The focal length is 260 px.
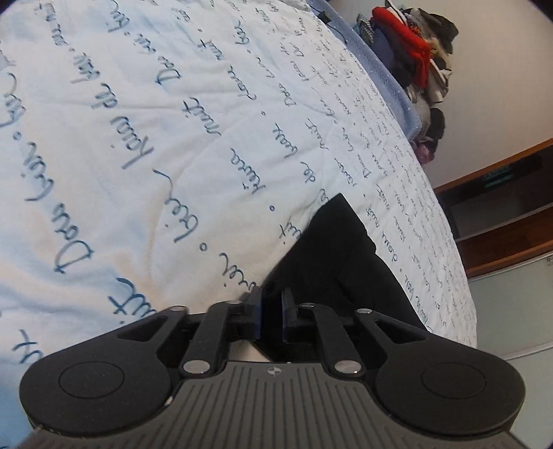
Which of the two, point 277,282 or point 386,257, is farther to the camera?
point 386,257

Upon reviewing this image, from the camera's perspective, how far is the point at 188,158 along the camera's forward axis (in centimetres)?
16.7

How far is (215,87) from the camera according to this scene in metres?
0.202

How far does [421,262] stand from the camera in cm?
40.7

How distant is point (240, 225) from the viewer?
180mm

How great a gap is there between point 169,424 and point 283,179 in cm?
20.5

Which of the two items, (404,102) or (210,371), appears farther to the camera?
(404,102)

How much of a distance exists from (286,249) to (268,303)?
51mm

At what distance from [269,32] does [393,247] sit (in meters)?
0.371

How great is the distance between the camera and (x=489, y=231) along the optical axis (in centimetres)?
218.7

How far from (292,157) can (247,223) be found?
0.308 ft

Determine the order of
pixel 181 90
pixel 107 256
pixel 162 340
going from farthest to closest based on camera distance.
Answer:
1. pixel 181 90
2. pixel 107 256
3. pixel 162 340

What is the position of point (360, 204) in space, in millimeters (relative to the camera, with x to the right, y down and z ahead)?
(107, -34, 301)

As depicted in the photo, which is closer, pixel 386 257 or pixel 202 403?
pixel 202 403

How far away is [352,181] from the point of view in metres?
0.306

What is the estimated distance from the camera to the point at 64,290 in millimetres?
93

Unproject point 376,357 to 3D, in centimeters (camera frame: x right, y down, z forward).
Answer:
(3.1, 3.7, 6.6)

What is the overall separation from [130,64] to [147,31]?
0.059m

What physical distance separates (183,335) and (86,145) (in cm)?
12.6

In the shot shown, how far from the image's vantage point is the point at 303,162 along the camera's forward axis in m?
0.250

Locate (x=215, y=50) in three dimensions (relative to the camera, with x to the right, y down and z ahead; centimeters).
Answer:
(-6.0, -19.1, 21.5)

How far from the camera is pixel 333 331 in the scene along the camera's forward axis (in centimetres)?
7.8

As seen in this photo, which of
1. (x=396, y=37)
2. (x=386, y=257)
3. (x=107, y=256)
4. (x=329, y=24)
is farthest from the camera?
(x=396, y=37)
